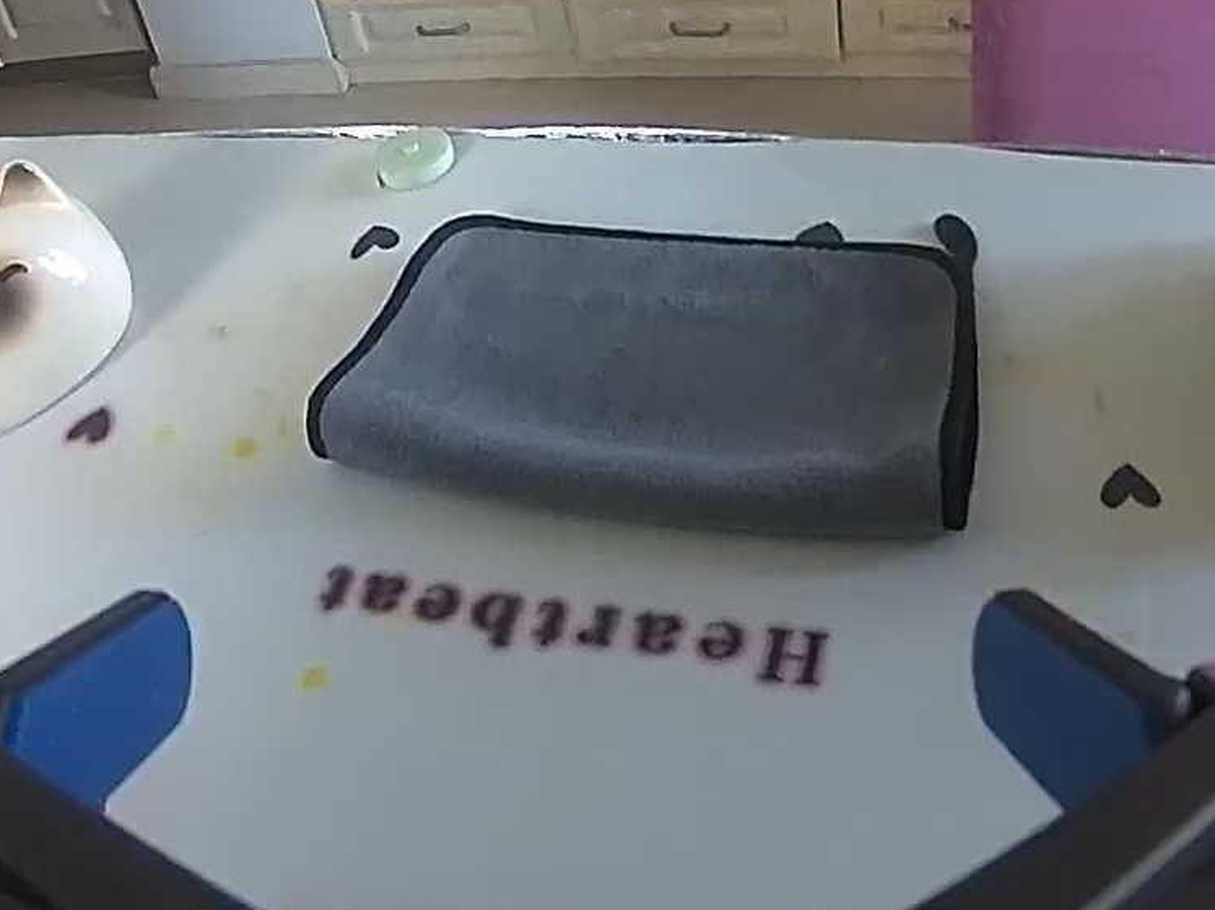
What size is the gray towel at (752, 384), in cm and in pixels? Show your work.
True size ≈ 30.1 cm
Edges: (347, 357), (977, 399)
Size in the image = √((977 - 347)² + (399 - 357)²) = 631 px
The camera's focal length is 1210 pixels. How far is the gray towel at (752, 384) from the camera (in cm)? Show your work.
Distance from the camera = focal length × true size / size in the image = 1210 × 30.1 / 631 = 57.7 cm
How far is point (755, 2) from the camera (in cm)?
204.2
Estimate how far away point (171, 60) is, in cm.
245.3
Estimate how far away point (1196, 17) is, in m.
1.56
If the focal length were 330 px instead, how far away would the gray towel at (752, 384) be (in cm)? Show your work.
Distance from the camera = focal length × true size / size in the image = 330 × 30.1 / 631 = 15.7 cm
